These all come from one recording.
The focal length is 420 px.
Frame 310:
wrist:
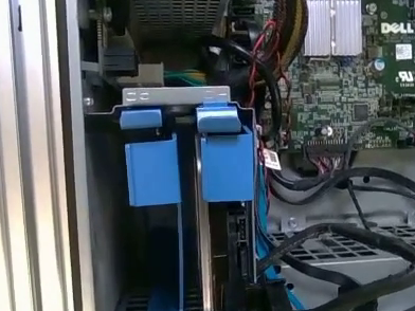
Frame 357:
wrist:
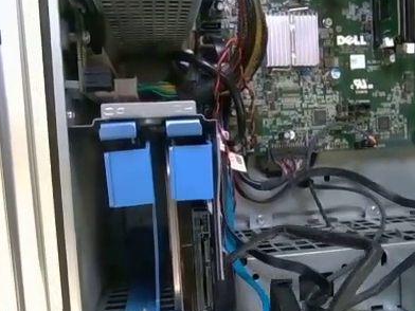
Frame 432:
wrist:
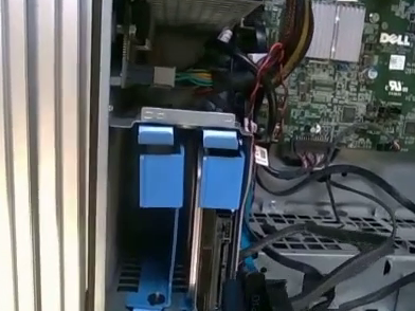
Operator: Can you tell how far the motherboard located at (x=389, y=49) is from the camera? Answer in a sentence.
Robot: It's 13.3 inches away.
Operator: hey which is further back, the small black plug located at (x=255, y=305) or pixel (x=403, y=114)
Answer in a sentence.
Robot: Pixel (x=403, y=114) lies farther out.
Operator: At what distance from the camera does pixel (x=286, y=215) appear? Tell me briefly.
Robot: 14.2 inches.
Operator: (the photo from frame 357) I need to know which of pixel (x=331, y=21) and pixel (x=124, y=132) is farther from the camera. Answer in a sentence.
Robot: The more distant is pixel (x=331, y=21).
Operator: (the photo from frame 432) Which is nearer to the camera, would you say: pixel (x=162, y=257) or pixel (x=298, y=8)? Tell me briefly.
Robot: Pixel (x=298, y=8), by the look of it.
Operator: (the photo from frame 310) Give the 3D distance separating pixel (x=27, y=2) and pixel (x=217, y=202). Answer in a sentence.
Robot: I get 9.5 inches.
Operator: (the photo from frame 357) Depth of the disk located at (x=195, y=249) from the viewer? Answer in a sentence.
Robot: The camera is 8.1 inches from the disk located at (x=195, y=249).
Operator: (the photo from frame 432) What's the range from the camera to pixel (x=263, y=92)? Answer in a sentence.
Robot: It's roughly 11.3 inches from the lens.
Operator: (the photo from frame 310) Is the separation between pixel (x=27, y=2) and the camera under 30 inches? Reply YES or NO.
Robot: YES
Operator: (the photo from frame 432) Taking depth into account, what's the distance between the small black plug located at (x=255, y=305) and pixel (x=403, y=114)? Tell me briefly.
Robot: About 11.0 inches, straight-line.
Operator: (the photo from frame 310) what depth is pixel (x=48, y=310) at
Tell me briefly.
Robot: Around 12.5 inches.
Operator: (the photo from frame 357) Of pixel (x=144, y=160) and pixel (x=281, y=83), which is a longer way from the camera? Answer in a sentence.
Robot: The more distant is pixel (x=281, y=83).
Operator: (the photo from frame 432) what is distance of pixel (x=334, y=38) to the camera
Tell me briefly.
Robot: Estimated at 12.9 inches.
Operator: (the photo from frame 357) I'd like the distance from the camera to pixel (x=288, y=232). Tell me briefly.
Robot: 12.9 inches from the camera.
